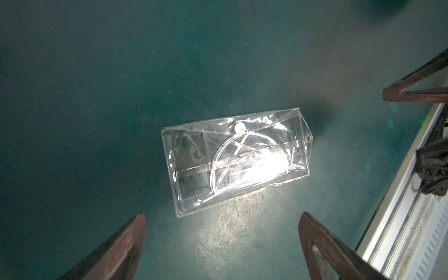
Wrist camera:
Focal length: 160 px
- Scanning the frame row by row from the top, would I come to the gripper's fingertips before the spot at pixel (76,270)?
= yes
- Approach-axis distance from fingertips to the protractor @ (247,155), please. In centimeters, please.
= 9.6
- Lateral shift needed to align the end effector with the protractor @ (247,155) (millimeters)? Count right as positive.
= 31
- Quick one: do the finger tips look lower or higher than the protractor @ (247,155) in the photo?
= lower
